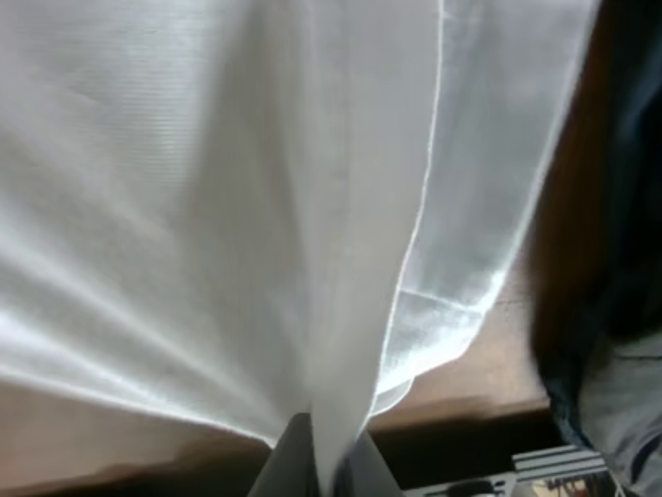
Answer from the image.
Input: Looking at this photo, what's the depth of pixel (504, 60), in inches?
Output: 4.9 inches.
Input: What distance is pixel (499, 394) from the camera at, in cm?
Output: 26.8 centimetres.
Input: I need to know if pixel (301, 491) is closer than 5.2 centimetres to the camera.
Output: No.
